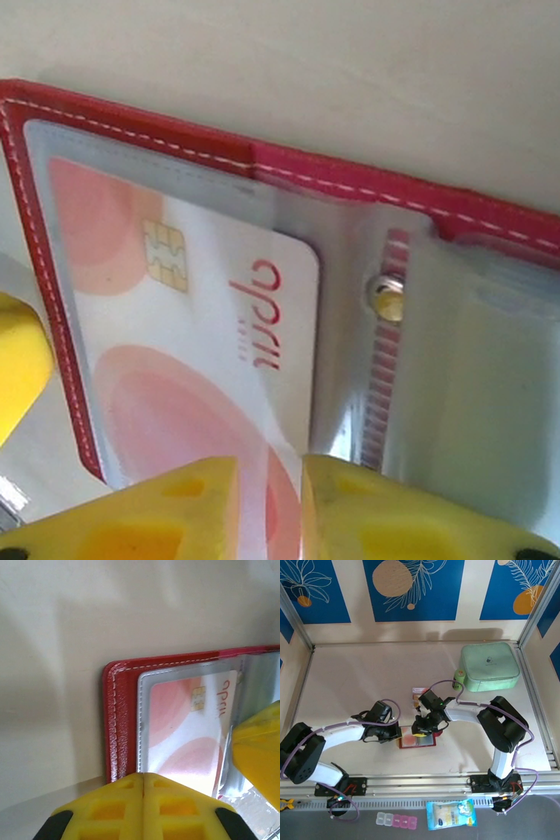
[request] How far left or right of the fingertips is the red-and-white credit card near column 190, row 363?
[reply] 1.4 centimeters left, approximately.
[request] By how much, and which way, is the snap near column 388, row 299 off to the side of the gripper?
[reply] 1.4 centimeters right to line up with the snap near column 388, row 299.
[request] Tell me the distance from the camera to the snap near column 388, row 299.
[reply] The snap near column 388, row 299 sits about 7.4 centimeters away.
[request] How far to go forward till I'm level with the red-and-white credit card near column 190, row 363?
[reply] 1.5 centimeters ahead.
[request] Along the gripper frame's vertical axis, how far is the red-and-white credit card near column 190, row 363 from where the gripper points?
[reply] Offset is 1.3 centimeters up.
